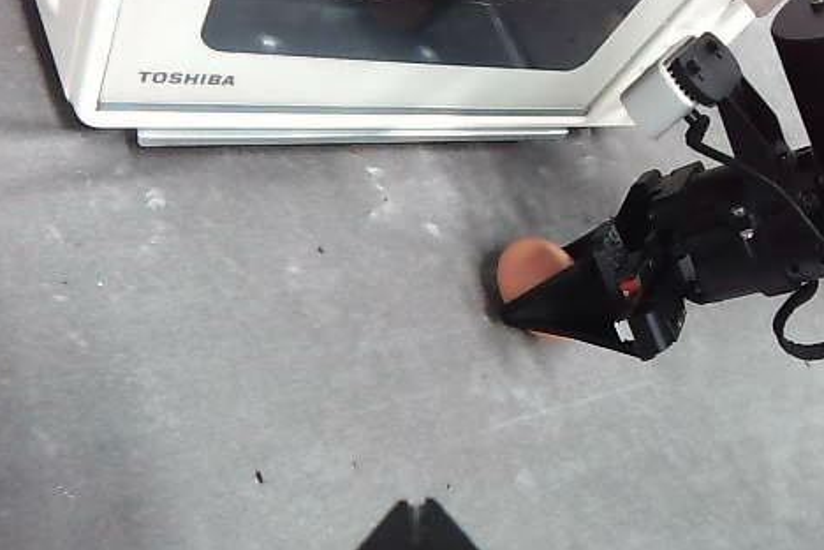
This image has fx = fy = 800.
What is the depth gap between the gripper fingertips and the toaster oven, along the approach direction only? (in centimetres) 22.5
Looking at this wrist-camera photo, should the end effector go up or down to be pointed right at the toaster oven? up
How far should the hand move laterally to line up with the toaster oven? (in centimetres) left by 8.2
